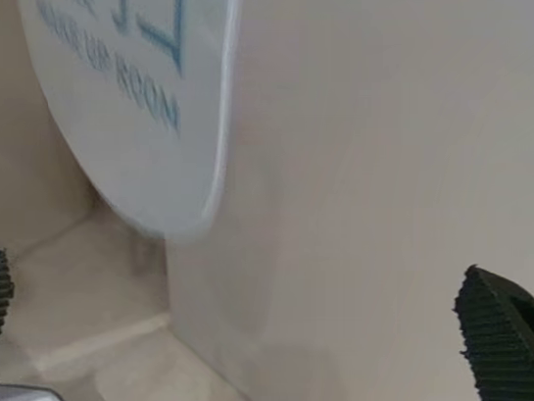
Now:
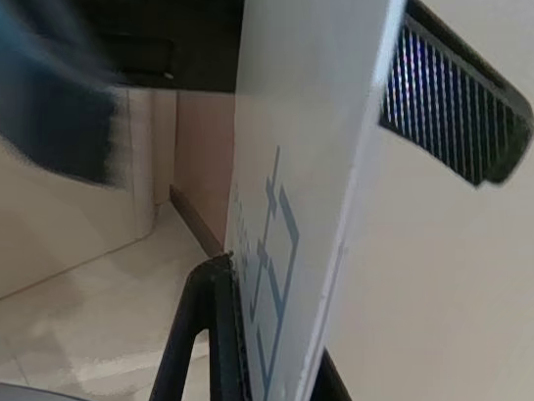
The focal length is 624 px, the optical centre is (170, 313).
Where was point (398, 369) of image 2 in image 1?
[337, 311]
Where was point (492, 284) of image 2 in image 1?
[407, 212]
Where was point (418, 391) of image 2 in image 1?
[360, 330]
